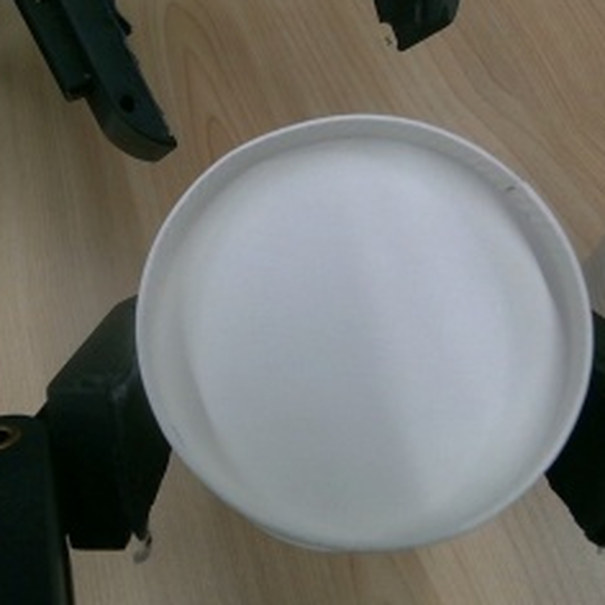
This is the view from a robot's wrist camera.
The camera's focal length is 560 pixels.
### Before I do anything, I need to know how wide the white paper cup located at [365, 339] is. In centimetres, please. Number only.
6.0

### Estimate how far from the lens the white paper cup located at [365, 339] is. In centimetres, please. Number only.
7.7

